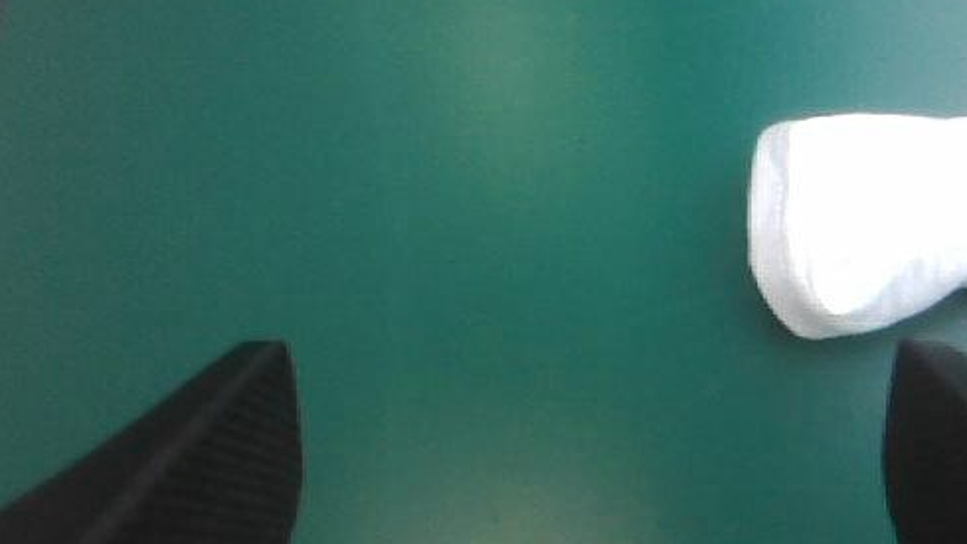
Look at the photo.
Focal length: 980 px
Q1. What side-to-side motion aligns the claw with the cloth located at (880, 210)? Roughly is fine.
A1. Right 7 cm

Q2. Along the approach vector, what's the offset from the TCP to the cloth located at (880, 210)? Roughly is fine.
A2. 11 cm

